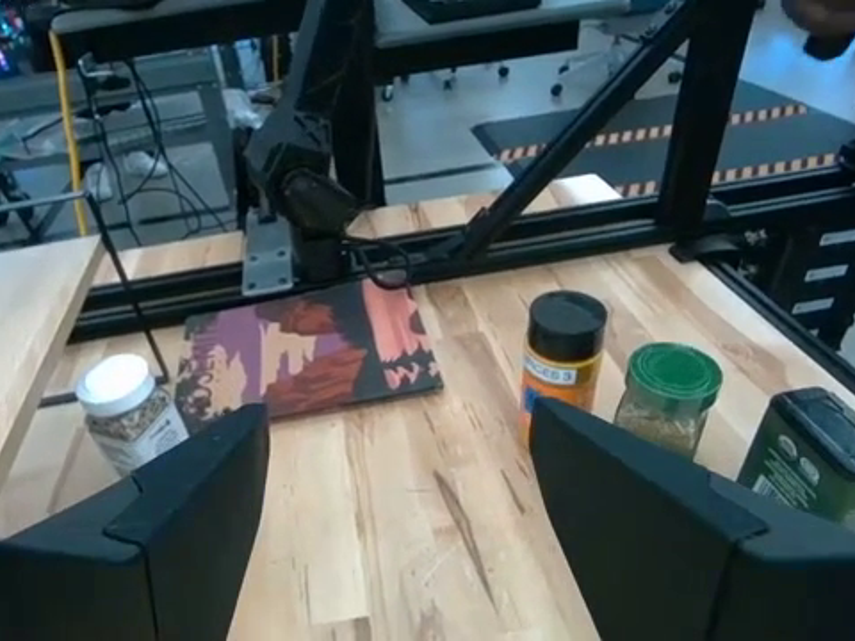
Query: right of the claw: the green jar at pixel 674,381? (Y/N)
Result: Y
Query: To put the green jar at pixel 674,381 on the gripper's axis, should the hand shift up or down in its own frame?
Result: down
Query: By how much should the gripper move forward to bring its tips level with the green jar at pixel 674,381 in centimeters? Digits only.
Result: 17.0
